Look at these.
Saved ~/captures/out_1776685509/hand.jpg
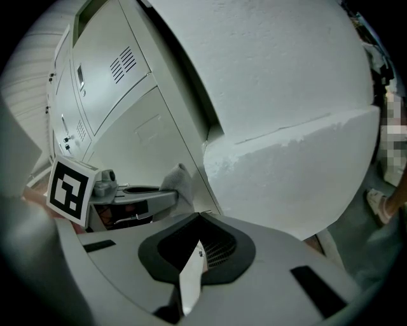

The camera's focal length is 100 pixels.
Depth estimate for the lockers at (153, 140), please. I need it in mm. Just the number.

176

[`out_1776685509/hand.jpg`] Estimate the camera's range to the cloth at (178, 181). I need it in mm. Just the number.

165

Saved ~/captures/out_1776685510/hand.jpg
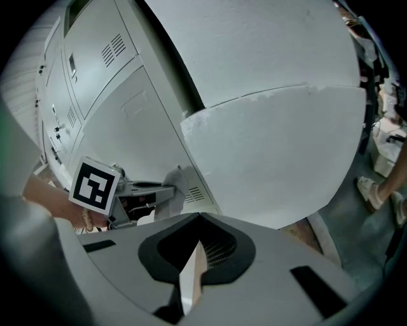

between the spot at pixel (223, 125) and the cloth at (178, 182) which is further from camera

cloth at (178, 182)

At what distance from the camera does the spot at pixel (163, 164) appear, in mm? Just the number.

231

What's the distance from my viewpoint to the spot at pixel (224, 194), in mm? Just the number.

174

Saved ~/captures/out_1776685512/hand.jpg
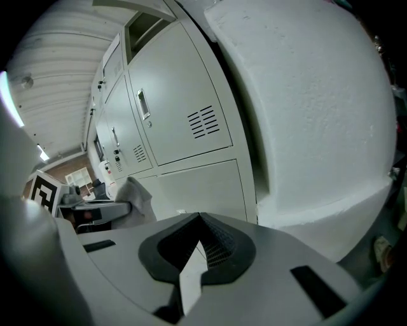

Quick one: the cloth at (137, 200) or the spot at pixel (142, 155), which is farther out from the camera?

spot at pixel (142, 155)

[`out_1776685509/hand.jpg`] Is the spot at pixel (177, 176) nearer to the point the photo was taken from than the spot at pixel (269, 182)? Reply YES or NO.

NO

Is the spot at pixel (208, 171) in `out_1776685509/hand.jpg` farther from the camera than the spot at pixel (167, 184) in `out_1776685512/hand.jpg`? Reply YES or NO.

NO

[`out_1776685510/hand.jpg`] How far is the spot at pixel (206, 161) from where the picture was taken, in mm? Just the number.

137

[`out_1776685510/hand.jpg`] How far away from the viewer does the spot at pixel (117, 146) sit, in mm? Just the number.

198

